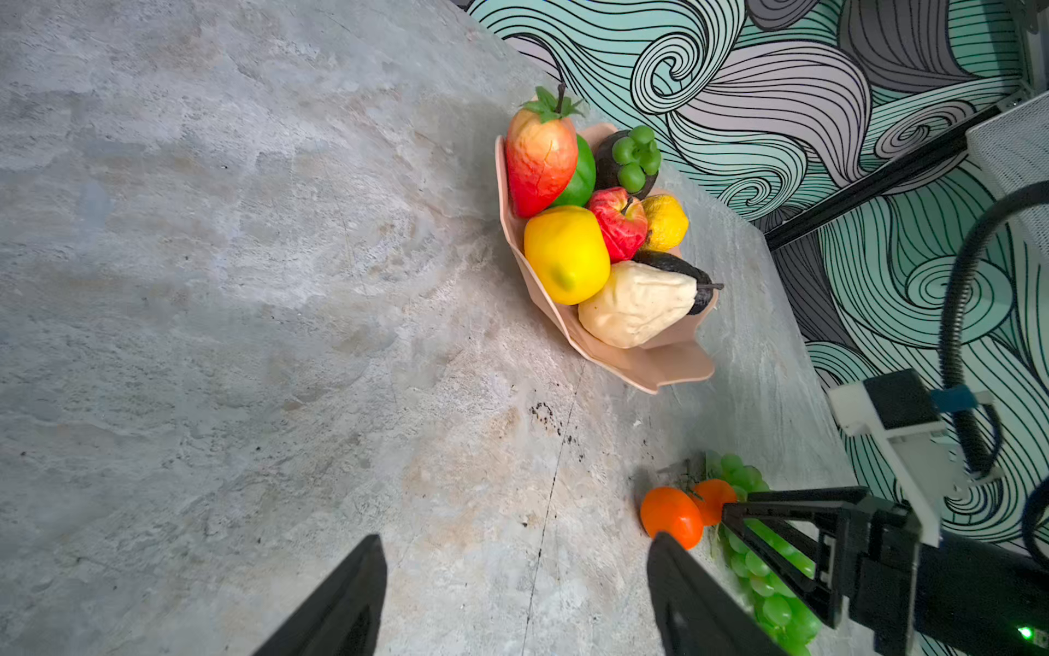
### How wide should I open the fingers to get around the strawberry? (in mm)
49 millimetres

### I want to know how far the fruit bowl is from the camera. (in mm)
316 millimetres

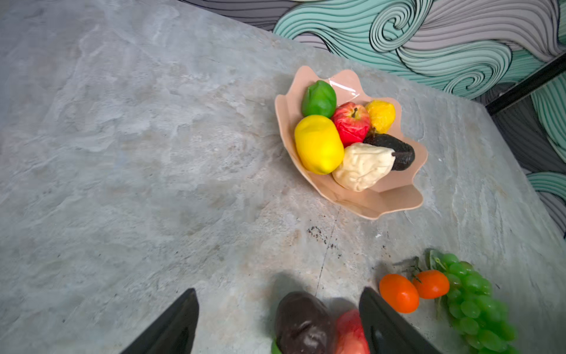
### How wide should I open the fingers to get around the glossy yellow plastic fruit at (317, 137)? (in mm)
56 millimetres

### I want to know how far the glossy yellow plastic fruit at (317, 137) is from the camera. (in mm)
249 millimetres

